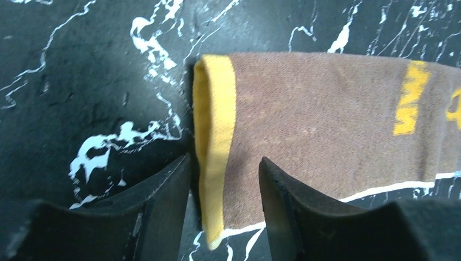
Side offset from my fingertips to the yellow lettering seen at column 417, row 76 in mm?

181 mm to the right

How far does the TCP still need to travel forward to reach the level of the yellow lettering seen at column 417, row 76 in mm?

about 100 mm

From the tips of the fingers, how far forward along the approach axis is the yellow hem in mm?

about 21 mm

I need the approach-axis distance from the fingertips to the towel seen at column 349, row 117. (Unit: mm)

about 53 mm

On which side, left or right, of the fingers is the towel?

right

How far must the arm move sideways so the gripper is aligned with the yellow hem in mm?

5 mm to the left

